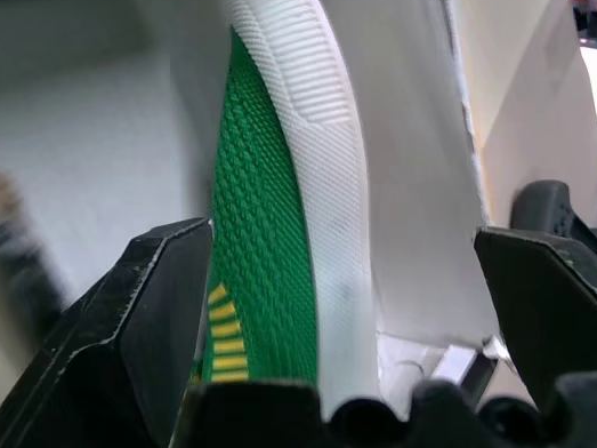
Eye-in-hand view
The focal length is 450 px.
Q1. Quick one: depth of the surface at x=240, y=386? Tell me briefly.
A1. Depth: 55 mm.

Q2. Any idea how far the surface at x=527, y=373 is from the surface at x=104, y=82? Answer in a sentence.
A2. The distance is about 124 mm.

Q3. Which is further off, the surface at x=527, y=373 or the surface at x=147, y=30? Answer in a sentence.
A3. The more distant is the surface at x=147, y=30.

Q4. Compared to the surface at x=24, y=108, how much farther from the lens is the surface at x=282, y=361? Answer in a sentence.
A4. It's 22 mm deeper.

